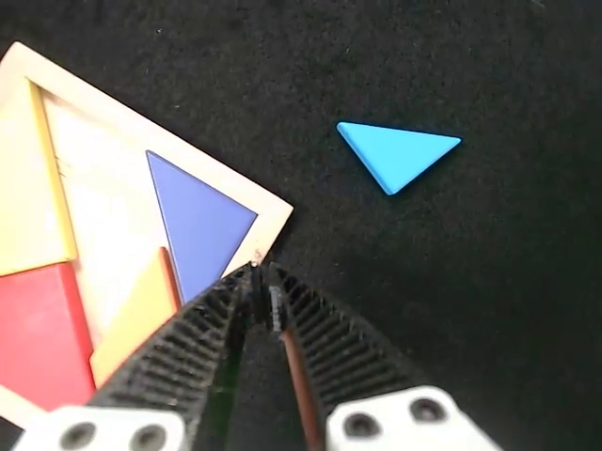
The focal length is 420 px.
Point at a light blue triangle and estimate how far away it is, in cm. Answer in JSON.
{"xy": [400, 154], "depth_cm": 16.0}
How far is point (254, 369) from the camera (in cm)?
16.2
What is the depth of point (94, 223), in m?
0.159
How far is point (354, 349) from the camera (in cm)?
9.4
